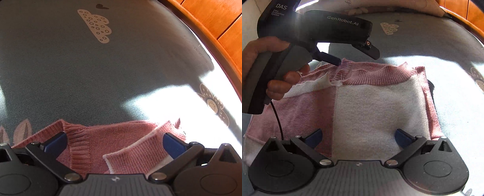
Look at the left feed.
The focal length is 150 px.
Question: What's the as-the-crow-flies distance from the surface at (8, 87) to the grey-blue sheet seen at (62, 60) (centimeters)? Roughly is fine. Digits only.
Answer: 9

Question: For this image, determine the depth of the surface at (165, 6). In centimeters, please. Roughly is fine. Digits only.
Answer: 66

Question: Is the surface at (8, 87) set back farther from the camera than the grey-blue sheet seen at (62, 60)? (yes/no)
Answer: No.

Question: From the camera's point of view, is the surface at (7, 24) or the surface at (92, 10) farther away?
Answer: surface at (92, 10)

Question: the camera and the surface at (187, 122) more than 39 centimetres apart? (yes/no)
Answer: No.

